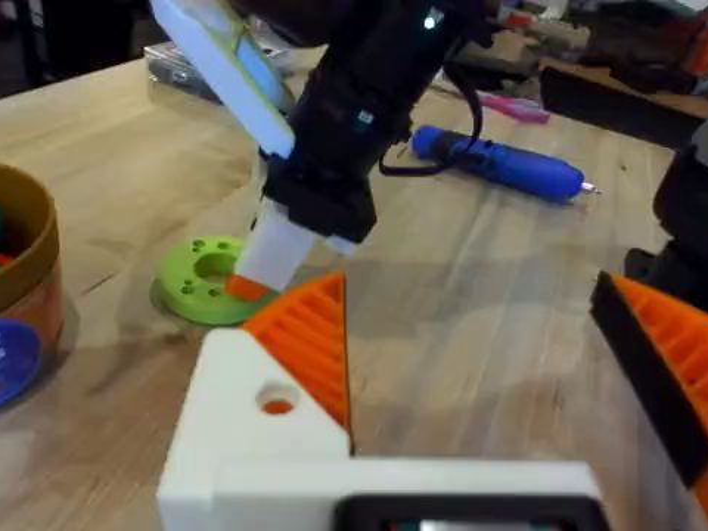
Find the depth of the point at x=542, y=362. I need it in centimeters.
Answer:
Estimated at 41.3 cm.
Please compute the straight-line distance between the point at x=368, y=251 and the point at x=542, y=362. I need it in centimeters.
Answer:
Somewhere around 17.6 cm.
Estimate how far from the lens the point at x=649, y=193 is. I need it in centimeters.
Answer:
Looks like 70.5 cm.
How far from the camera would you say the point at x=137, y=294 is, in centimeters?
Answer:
Maybe 39.5 cm.
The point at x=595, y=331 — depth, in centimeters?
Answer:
Somewhere near 45.4 cm.
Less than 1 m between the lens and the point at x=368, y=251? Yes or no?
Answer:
yes
